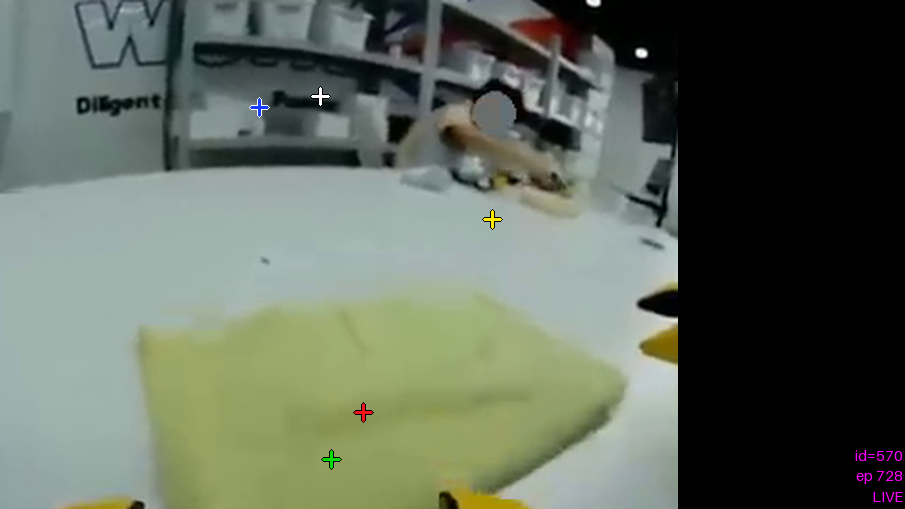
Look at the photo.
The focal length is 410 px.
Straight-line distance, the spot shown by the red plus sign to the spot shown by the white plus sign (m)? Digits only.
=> 2.865
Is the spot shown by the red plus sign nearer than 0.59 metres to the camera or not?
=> yes
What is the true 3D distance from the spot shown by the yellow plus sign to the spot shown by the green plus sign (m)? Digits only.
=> 0.749
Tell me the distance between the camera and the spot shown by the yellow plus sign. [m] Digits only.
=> 0.844
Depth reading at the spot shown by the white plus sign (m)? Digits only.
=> 2.824
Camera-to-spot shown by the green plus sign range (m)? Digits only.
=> 0.201
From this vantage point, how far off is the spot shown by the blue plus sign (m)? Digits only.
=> 2.284
